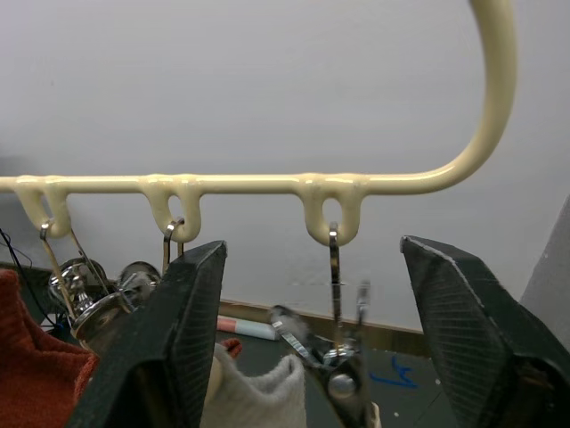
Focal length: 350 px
| the surface at column 312, row 193 ↔ the surface at column 175, row 302 distance (millimeters) | 69 |
| the surface at column 175, row 302 depth from viewpoint (millimeters) | 67 |
| depth at the surface at column 496, row 58 (millimeters) | 86 |
| the surface at column 358, row 40 z-depth (millimeters) | 622 |
| viewer distance to the surface at column 312, row 193 (millimeters) | 123 |
| farther item, the surface at column 184, row 343 vs the surface at column 356, row 20 | surface at column 356, row 20 |
